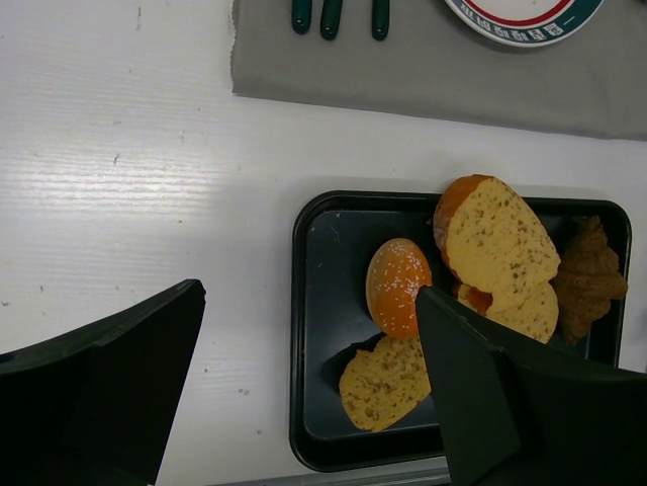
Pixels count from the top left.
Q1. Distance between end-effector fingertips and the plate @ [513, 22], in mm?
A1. 332 millimeters

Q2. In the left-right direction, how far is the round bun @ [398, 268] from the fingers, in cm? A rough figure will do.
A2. right: 6 centimeters

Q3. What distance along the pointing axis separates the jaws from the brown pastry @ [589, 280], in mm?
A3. 124 millimeters

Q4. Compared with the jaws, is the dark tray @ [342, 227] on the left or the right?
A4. right

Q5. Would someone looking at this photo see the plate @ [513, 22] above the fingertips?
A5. yes

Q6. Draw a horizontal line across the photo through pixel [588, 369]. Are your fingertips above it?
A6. yes

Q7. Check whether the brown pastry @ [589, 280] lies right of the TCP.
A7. yes

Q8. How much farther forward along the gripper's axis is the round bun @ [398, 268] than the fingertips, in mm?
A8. 105 millimeters

